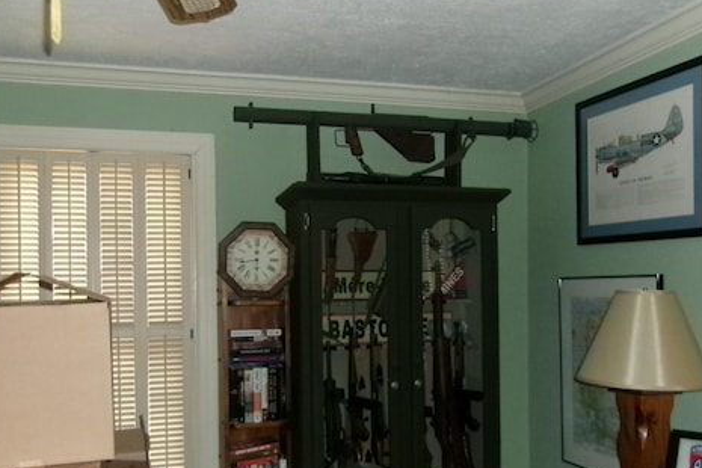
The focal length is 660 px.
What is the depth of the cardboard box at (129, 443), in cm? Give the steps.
Edges: (114, 444), (149, 444)
Physical span: about 12.6 cm
Apparent span = 149 - 114 = 35 px
Distance = focal length * physical span / apparent span = 660 * 12.6 / 35 = 237.6 cm
